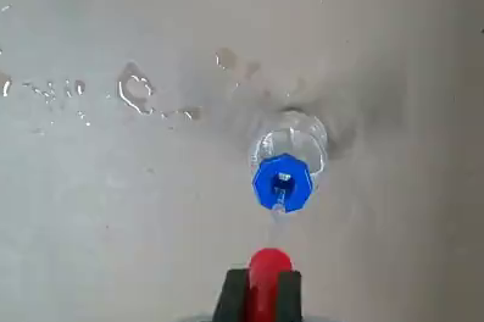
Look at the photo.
Input: Is the gap between the fingertips and the bottle smaller than 3 in? Answer yes or no.
Output: No.
